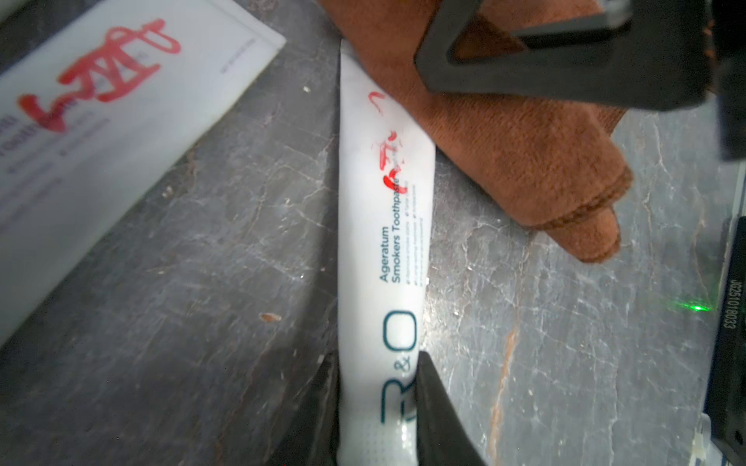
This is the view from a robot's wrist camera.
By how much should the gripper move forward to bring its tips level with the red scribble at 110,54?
Estimated 0.039 m.

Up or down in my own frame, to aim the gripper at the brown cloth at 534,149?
It's up in the gripper's frame.

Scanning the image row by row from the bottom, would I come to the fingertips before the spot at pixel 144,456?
No.

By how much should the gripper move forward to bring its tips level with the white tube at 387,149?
Estimated 0.049 m.

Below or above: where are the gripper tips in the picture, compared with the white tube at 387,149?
The gripper tips appear below the white tube at 387,149 in the picture.

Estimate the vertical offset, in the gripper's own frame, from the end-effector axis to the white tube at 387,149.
Move the gripper 0.066 m up.

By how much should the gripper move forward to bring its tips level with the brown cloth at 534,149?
Estimated 0.043 m.

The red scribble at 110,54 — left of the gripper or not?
Yes

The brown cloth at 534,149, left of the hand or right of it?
Right, as far as I can tell.

